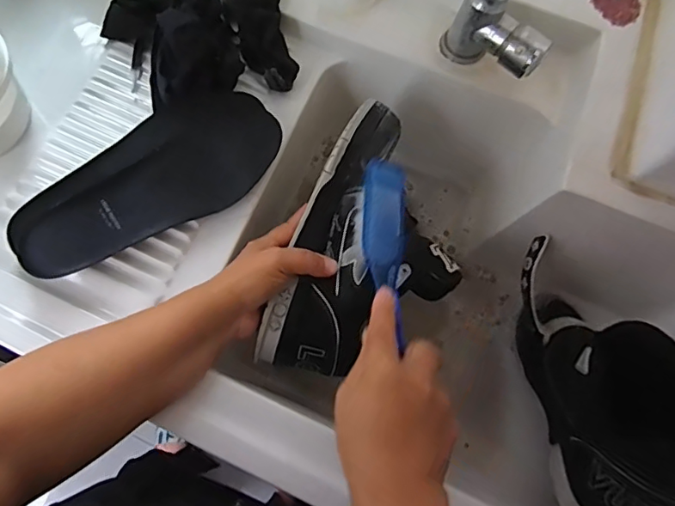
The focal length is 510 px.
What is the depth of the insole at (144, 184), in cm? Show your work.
Endpoints: (6, 238), (279, 123)
True span ≈ 28.5 cm
Apparent span = √((279 − 6)² + (238 − 123)²) = 296 px
Depth = focal length × true span ÷ apparent span = 510 × 28.5 ÷ 296 = 49.1 cm
